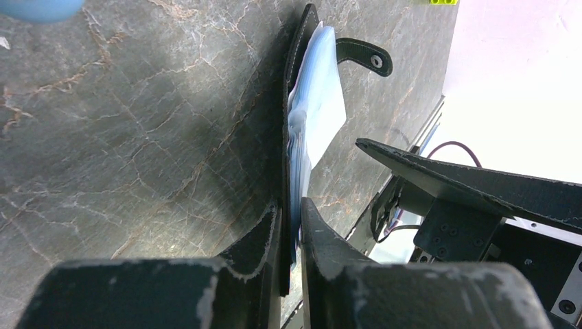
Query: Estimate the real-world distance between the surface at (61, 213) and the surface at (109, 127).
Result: About 0.03 metres
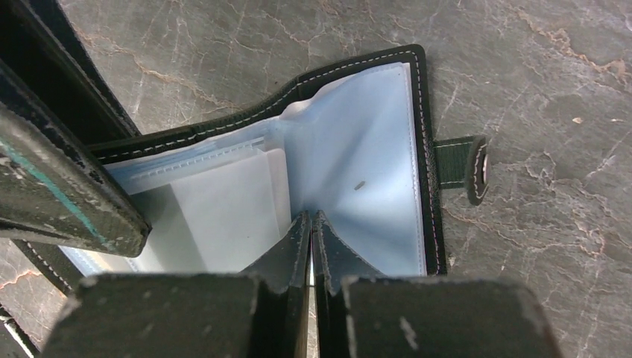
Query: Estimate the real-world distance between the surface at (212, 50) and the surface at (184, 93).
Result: About 0.03 metres
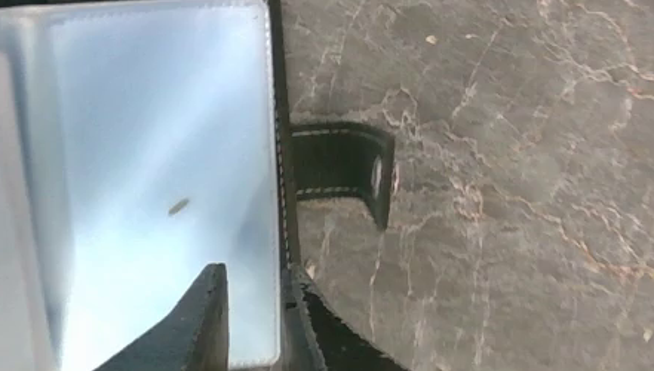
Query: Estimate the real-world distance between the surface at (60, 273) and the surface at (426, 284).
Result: About 0.10 metres
